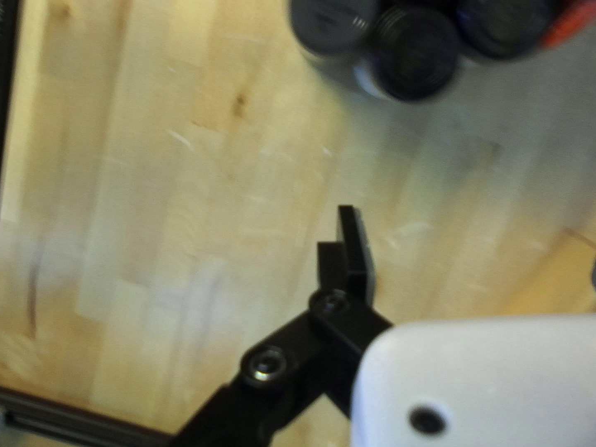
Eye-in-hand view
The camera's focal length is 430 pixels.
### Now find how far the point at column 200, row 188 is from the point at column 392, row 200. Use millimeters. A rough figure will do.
~150 millimetres

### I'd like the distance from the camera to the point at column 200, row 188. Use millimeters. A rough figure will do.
~339 millimetres

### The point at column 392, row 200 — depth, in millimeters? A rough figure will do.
~335 millimetres

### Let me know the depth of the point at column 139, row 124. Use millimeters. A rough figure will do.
~327 millimetres

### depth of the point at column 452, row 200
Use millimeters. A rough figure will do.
~333 millimetres

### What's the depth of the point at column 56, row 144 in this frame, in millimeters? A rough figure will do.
~334 millimetres

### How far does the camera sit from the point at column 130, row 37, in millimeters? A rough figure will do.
~310 millimetres

